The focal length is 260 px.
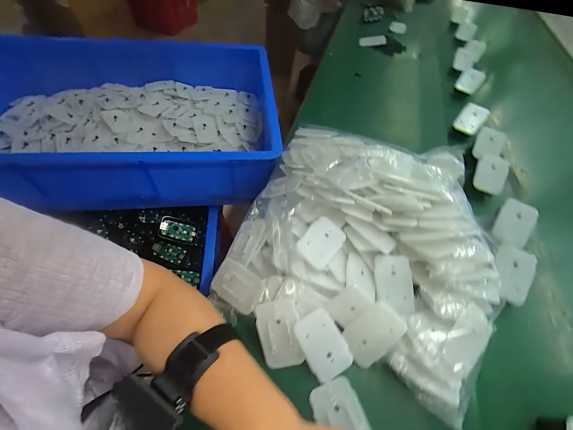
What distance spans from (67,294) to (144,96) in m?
0.514

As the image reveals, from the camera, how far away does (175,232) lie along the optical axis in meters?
0.504

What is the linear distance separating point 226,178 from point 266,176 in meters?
0.071

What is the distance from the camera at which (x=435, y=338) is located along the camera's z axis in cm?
26.3

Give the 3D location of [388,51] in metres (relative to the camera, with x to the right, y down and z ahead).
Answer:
(0.251, -0.401, 0.647)

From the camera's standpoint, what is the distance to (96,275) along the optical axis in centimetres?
22.2

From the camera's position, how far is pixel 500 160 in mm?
409

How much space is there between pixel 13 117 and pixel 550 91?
5.697 ft

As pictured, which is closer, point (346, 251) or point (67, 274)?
point (67, 274)

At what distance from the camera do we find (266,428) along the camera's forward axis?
209 mm

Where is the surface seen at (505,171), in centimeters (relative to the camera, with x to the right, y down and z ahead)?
(33.7, -6.7, 40.5)

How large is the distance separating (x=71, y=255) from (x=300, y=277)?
20.7cm

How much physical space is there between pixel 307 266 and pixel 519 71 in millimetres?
1214

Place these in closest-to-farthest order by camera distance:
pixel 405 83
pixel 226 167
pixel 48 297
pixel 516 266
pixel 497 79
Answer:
1. pixel 48 297
2. pixel 516 266
3. pixel 226 167
4. pixel 405 83
5. pixel 497 79

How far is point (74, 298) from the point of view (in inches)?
8.17

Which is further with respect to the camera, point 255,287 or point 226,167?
point 226,167

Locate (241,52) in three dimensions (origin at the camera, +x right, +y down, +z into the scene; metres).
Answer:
(-0.094, -0.336, 0.545)

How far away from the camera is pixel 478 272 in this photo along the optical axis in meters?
0.286

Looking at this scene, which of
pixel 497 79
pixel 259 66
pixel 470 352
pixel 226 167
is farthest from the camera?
pixel 497 79

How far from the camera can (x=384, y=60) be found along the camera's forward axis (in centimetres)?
65.9

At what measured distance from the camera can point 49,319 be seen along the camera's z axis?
0.200m

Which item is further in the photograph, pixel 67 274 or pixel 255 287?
pixel 255 287

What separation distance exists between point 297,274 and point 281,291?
2.5cm
